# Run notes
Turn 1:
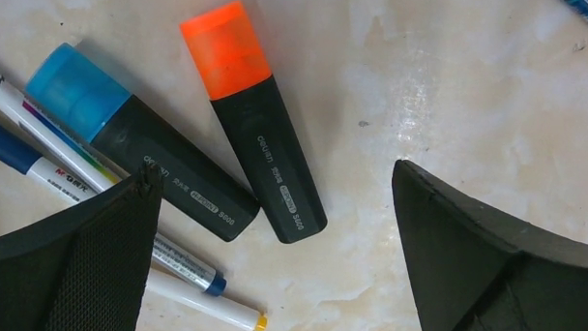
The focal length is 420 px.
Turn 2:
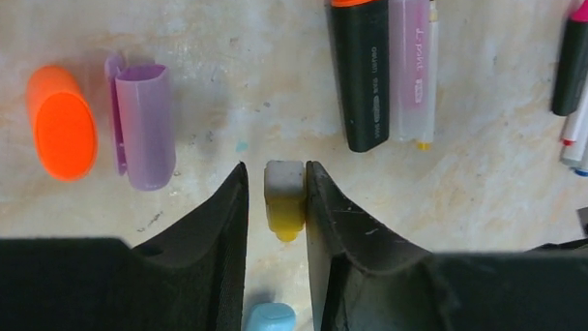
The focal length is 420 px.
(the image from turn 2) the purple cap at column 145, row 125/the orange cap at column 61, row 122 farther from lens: purple cap
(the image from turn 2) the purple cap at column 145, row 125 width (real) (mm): 19
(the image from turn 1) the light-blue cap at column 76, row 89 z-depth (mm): 161
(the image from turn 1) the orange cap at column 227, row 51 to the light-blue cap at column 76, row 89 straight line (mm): 60
